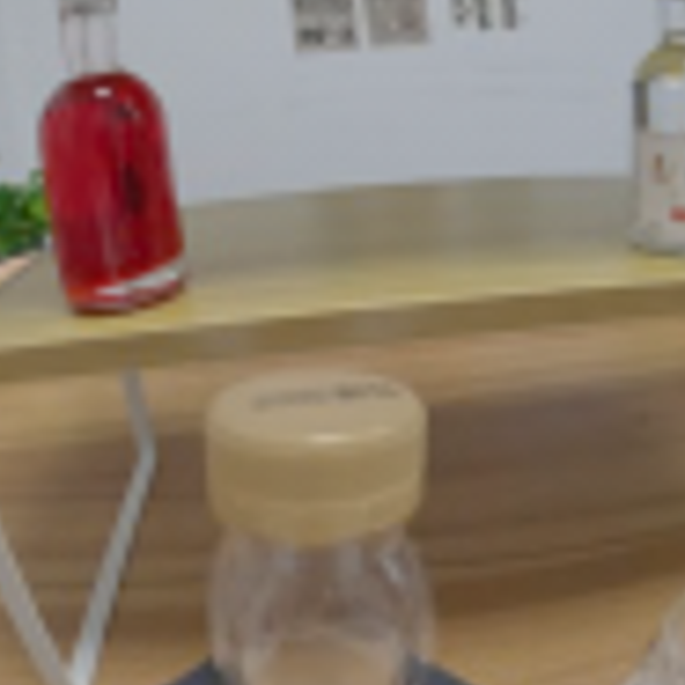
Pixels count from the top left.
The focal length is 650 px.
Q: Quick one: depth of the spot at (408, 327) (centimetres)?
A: 16.6
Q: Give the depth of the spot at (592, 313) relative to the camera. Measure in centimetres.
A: 16.9
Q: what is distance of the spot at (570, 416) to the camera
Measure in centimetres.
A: 41.6
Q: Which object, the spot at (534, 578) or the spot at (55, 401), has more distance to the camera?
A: spot at (55, 401)
